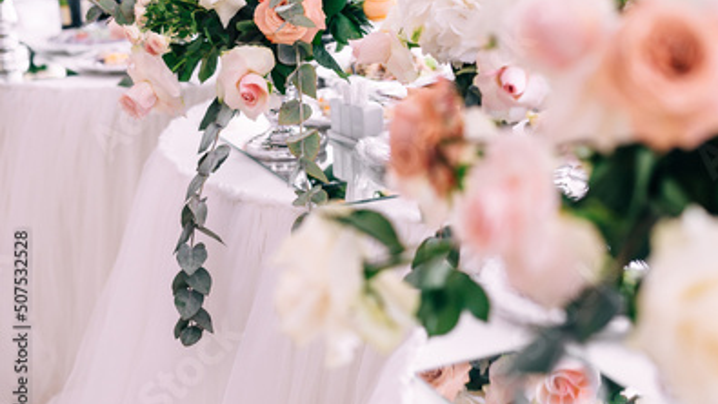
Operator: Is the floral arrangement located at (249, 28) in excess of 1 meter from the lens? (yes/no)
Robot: Yes
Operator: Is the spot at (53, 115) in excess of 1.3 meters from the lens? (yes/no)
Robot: Yes
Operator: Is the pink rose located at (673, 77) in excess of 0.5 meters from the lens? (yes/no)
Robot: Yes
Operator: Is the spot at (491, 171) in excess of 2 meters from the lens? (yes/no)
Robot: No
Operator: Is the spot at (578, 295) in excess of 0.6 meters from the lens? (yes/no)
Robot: Yes
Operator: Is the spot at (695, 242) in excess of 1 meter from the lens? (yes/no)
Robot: No
